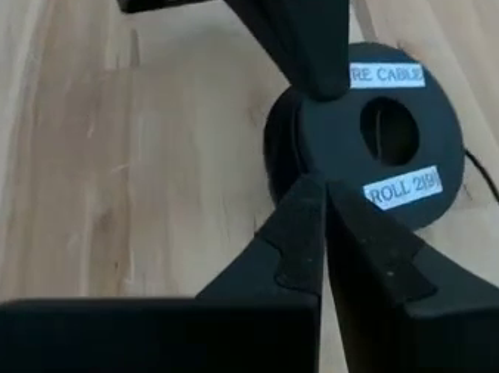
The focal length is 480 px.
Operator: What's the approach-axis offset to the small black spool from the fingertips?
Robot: ~73 millimeters
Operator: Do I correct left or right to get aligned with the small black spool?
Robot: right
